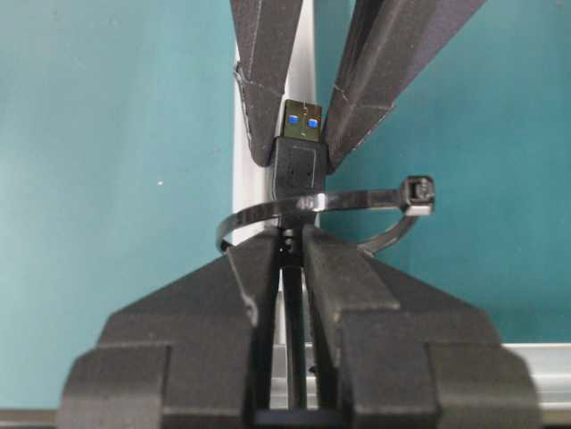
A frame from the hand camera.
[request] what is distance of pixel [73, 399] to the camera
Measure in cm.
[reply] Approx. 6.4 centimetres.
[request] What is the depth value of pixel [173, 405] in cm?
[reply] Approx. 6.3 centimetres.
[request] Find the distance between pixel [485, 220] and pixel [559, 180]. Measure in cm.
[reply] Approx. 3.8 centimetres.
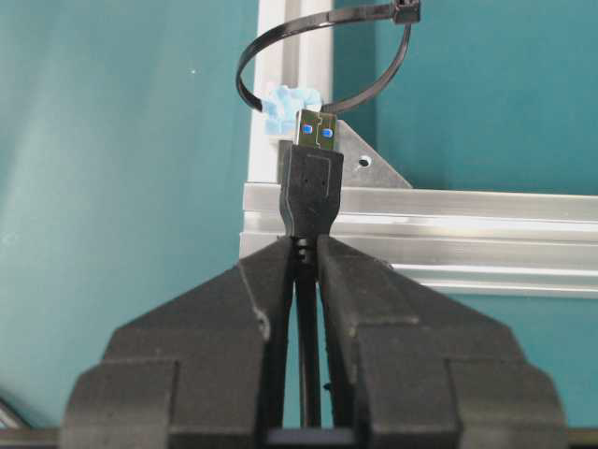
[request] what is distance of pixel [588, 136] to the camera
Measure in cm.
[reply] Approx. 25.0 centimetres.
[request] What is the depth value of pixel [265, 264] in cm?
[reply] Approx. 12.3 centimetres.
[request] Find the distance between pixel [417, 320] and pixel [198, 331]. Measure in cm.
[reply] Approx. 3.0 centimetres.
